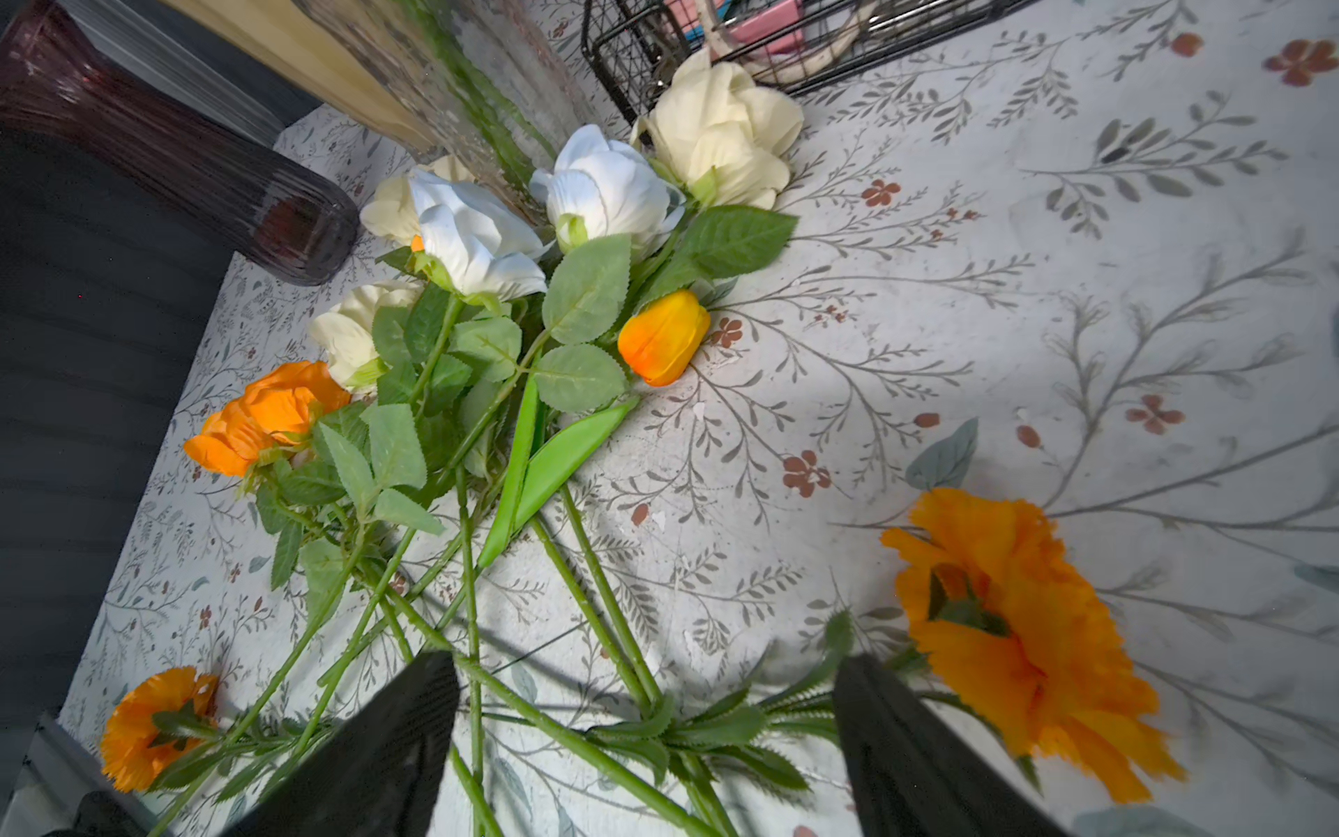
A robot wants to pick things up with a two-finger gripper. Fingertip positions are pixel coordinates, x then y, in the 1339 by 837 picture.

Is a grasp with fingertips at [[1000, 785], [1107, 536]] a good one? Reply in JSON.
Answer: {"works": true}

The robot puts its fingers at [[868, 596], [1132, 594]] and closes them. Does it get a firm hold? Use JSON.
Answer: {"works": true}

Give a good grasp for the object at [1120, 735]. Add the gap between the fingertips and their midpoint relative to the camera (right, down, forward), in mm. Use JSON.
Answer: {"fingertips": [[884, 656], [1122, 589]], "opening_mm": 66, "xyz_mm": [105, 61, 142]}

